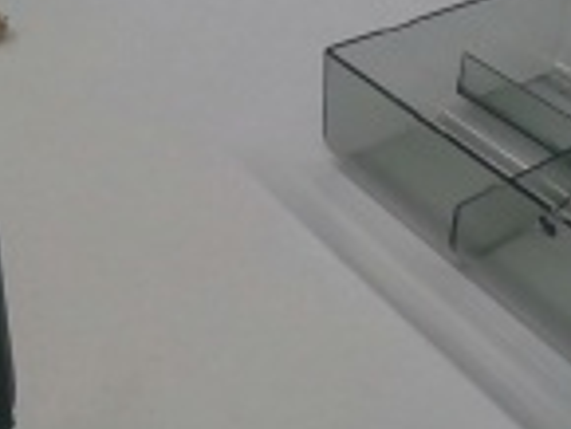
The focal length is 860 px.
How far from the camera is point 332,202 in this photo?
0.27 metres

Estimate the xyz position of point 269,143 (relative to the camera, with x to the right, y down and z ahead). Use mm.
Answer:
(-5, -25, 296)

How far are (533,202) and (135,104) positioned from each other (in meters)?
0.16

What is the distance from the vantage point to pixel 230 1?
14.86 inches

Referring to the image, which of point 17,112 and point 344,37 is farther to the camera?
point 344,37

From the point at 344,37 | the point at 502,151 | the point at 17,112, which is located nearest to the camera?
the point at 502,151

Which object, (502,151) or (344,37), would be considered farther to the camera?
(344,37)

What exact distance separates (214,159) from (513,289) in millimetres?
111

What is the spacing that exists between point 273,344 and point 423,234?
6.0 centimetres

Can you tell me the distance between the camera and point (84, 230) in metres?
0.26

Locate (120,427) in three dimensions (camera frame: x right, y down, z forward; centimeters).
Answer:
(-3.9, 5.1, 20.8)

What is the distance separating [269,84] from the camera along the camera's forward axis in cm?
32.5

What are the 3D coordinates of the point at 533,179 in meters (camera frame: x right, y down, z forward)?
(0.074, -0.011, 0.250)

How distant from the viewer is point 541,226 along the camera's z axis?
20.4 centimetres

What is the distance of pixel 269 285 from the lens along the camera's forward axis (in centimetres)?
24.4

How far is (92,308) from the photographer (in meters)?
0.24

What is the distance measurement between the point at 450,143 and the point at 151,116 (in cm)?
12.7

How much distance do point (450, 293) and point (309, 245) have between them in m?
0.04

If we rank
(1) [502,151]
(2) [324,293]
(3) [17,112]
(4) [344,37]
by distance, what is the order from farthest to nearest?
1. (4) [344,37]
2. (3) [17,112]
3. (1) [502,151]
4. (2) [324,293]

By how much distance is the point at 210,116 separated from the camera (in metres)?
0.31

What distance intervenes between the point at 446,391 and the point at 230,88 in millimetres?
153

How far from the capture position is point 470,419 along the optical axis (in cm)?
21.1

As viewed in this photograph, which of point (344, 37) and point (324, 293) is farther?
point (344, 37)
